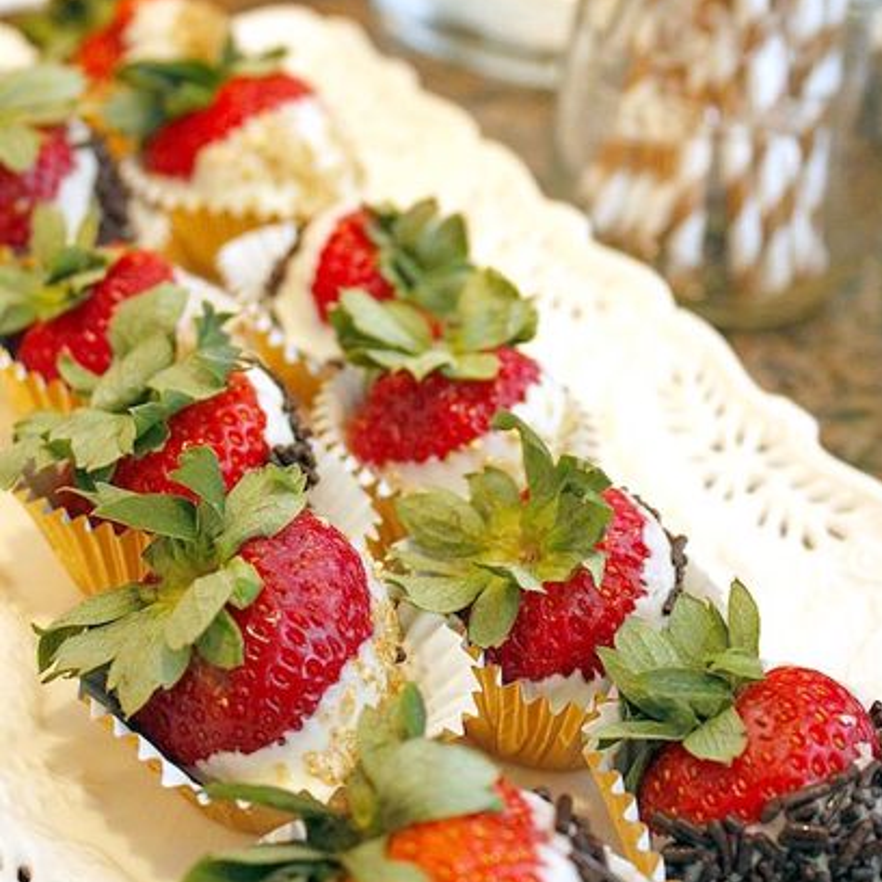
Of the red ripe strawberry at pixel (x=275, y=649) and the glass mason jar, which has the smaller depth?
[a] the glass mason jar
[b] the red ripe strawberry

b

What distance is the green strawberry leaf at pixel (x=336, y=835) from the camera at?
[a] 0.226 m
[b] 0.495 m
[c] 0.153 m
[d] 0.335 m

d

What distance is there between the red ripe strawberry at pixel (x=275, y=649) and the fluted paper liner at pixel (x=418, y=666)?
[a] 0.058 m
[b] 0.036 m

b

